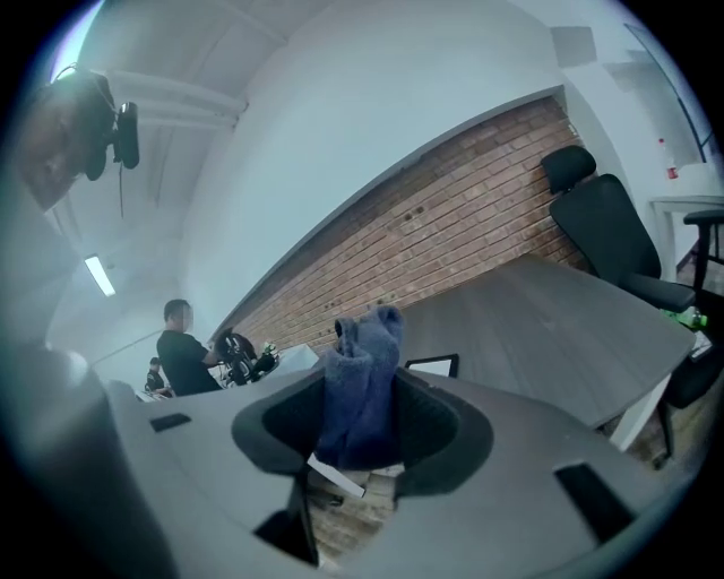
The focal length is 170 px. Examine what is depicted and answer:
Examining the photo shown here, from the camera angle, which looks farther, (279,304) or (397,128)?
(279,304)

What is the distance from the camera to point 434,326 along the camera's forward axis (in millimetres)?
602

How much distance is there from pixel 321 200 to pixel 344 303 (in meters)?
0.668

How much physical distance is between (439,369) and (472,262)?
24.78 inches

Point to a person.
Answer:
(181, 351)

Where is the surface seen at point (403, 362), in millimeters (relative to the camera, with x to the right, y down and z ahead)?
(134, 242, 506)

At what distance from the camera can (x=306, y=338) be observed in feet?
4.757

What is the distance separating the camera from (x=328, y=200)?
0.859 meters

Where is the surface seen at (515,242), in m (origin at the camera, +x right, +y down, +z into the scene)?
(0.755, -0.212, 0.656)

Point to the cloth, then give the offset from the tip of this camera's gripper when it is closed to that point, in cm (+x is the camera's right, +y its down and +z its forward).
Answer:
(362, 386), offset (0.8, 0.5, -1.6)

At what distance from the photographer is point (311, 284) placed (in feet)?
4.084

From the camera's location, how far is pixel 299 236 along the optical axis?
1.005 meters

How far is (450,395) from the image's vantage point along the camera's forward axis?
0.064m

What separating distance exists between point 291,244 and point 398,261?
2.244 ft

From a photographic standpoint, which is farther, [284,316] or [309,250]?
[284,316]

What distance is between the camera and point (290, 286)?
1.353m

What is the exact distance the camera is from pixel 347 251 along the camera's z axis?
1046mm

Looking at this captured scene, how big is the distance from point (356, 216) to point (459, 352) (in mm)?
854

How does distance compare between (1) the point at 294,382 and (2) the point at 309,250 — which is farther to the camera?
(2) the point at 309,250
